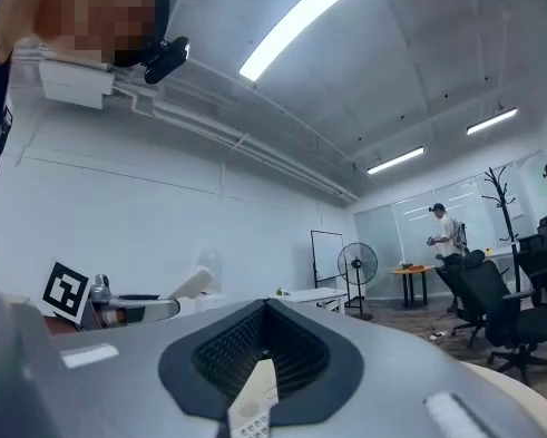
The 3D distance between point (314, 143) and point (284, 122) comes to 0.92 m.
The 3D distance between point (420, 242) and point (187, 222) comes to 4.68 m.
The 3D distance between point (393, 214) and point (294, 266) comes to 2.99 m.
